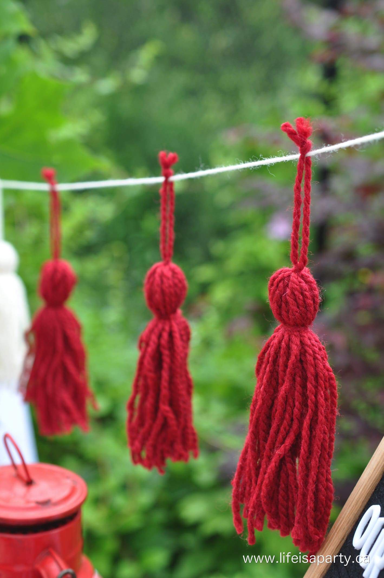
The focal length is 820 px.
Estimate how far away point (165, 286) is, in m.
0.417
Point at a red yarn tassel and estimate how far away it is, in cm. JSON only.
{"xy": [291, 398], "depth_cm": 35.4}
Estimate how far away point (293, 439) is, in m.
0.351
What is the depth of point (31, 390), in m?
0.531
